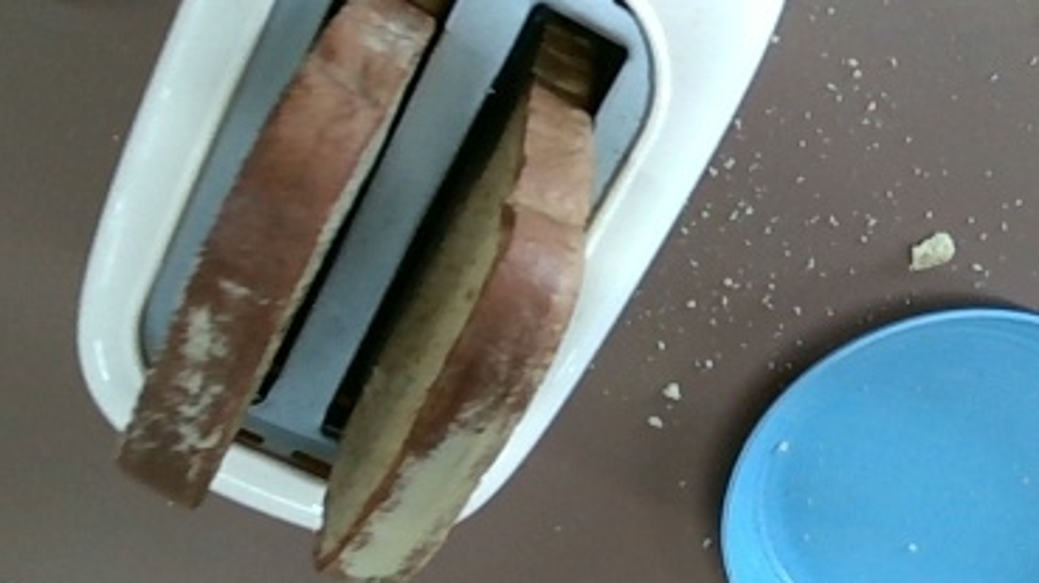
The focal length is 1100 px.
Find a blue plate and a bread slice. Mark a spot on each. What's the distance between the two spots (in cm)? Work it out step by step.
Blue plate: at (955, 499), depth ≈ 48.7 cm
Bread slice: at (480, 328), depth ≈ 20.0 cm
Offset in the image plane ≈ 20.5 cm
Depth offset = 48.7 − 20.0 = 28.7 cm
Distance = √(offset in the image plane² + depth offset²) = √(20.5² + 28.7²) = 35.3 cm
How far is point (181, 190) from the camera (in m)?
0.26
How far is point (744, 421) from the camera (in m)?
0.47
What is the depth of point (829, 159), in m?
0.43
